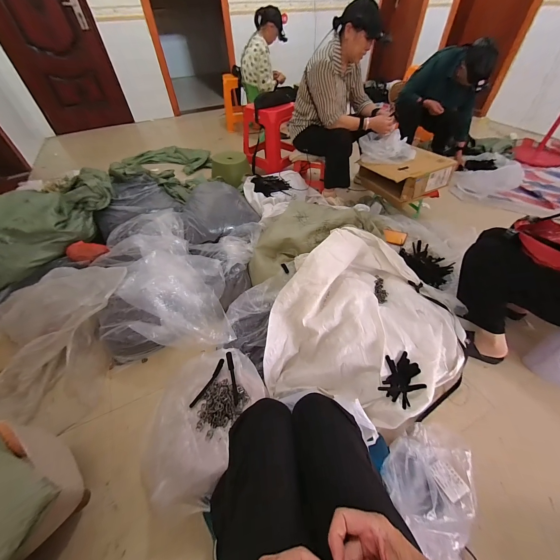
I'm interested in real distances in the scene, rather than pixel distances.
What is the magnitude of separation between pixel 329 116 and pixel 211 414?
4.749 ft

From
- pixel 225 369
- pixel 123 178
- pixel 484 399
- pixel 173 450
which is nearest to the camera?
pixel 173 450

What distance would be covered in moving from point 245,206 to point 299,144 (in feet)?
1.775

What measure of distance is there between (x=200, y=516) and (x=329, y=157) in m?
1.607

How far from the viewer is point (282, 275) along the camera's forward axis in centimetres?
102.9

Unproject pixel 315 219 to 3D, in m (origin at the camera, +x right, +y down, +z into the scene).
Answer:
(0.162, -0.273, 1.134)

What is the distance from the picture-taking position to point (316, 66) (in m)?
1.236

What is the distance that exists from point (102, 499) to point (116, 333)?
18.34 inches

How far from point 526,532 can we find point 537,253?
782 millimetres

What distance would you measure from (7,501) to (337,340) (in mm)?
853

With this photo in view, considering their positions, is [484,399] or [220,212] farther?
[220,212]

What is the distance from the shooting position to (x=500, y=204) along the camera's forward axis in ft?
5.307

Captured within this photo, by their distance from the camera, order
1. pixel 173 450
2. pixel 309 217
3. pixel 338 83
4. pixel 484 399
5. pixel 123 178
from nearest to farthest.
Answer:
pixel 173 450 → pixel 484 399 → pixel 309 217 → pixel 338 83 → pixel 123 178

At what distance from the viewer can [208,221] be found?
4.226 feet

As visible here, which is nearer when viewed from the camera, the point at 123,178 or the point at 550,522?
the point at 550,522

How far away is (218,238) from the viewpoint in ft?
4.242

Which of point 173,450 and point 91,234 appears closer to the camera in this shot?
point 173,450

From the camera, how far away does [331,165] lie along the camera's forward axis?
1455 mm

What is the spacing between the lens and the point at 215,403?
2.275 feet

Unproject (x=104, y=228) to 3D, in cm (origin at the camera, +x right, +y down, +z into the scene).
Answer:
(-96.6, -28.2, 137.6)

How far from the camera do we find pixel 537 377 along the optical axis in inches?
33.65

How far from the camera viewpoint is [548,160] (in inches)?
75.59

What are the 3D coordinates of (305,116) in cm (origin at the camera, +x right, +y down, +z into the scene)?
(14.9, -95.4, 146.2)
